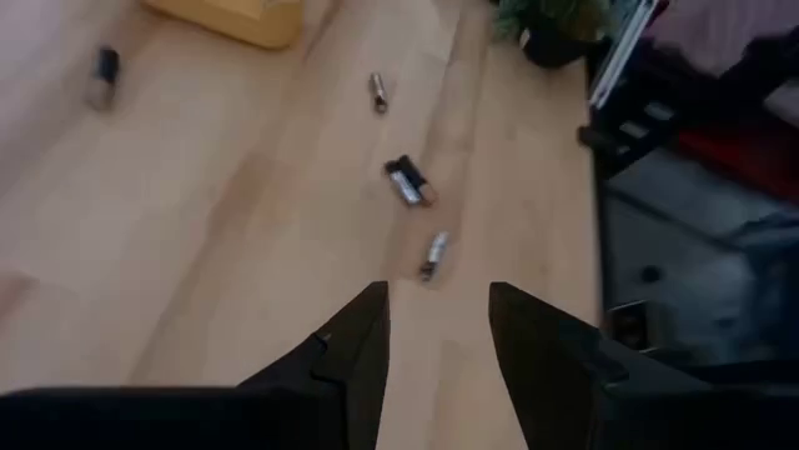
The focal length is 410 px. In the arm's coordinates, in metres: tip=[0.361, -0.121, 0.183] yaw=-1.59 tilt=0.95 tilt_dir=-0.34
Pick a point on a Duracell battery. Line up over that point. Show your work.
Duracell battery: pixel (101, 89)
Spot straight below the gripper: (302, 394)
Offset right in the image: about -0.173 m
Offset up in the image: about 0.196 m
Image right, in the arm's axes = (cos(yaw), sin(yaw)) = (cos(-1.59), sin(-1.59)) = (-0.019, -1.000)
Image up, in the arm's axes = (-sin(yaw), cos(yaw)) = (1.000, -0.019)
Move = offset right * image right + offset up * image up = -0.173 * (-0.019, -1.000) + 0.196 * (1.000, -0.019) = (0.199, 0.169) m
Target = tip + move = (0.361, -0.121) + (0.199, 0.169) = (0.560, 0.048) m
Length of the move = sqrt(0.199^2 + 0.169^2) = 0.261 m
Lined up before the move (within 0.02 m)? 0.261 >= 0.02, so no
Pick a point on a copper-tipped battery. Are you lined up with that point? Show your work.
Copper-tipped battery: pixel (428, 268)
Spot straight below the gripper: (302, 394)
Offset right in the image: about 0.083 m
Offset up in the image: about 0.097 m
Image right, in the arm's axes = (cos(yaw), sin(yaw)) = (cos(-1.59), sin(-1.59)) = (-0.019, -1.000)
Image up, in the arm's axes = (-sin(yaw), cos(yaw)) = (1.000, -0.019)
Move = offset right * image right + offset up * image up = 0.083 * (-0.019, -1.000) + 0.097 * (1.000, -0.019) = (0.095, -0.085) m
Target = tip + move = (0.361, -0.121) + (0.095, -0.085) = (0.456, -0.206) m
Length of the move = sqrt(0.095^2 + (-0.085)^2) = 0.127 m
Lined up (within 0.02 m)? 0.127 >= 0.02, so no
